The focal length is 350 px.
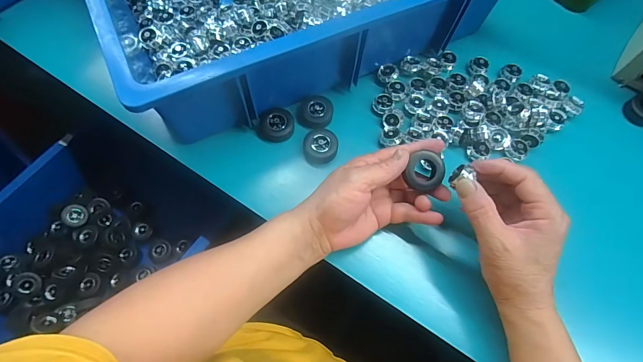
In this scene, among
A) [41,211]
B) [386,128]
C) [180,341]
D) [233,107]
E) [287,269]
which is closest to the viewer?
[180,341]

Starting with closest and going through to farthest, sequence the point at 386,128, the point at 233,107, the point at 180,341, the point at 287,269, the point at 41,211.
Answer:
the point at 180,341 < the point at 287,269 < the point at 233,107 < the point at 386,128 < the point at 41,211

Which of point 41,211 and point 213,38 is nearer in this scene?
point 213,38

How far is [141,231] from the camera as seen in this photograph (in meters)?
0.58

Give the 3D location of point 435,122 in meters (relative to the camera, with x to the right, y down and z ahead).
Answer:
(0.131, -0.067, 0.401)

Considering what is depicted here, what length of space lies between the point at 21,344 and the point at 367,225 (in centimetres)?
27.4

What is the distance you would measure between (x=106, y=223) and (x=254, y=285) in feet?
1.37

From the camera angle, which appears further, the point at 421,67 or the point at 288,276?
the point at 421,67

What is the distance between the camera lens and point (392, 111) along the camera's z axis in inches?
15.41

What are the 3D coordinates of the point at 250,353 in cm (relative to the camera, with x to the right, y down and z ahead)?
(-7.3, 17.8, 36.0)

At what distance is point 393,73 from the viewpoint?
42.6 centimetres

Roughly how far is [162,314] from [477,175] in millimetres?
281

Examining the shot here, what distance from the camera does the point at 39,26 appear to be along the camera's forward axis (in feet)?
1.58

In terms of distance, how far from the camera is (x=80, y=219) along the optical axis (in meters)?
0.57

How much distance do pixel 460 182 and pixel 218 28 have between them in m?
0.33

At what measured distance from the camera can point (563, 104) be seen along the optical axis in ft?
1.38

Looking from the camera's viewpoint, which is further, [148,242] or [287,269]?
[148,242]

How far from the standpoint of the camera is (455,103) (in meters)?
0.42

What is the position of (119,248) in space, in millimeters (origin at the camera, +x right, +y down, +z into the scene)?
(-326, 108, 563)

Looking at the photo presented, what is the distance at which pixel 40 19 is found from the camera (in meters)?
0.48

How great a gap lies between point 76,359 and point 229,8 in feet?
1.30

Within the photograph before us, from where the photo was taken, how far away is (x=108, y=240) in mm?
553

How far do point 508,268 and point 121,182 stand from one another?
1.965 ft
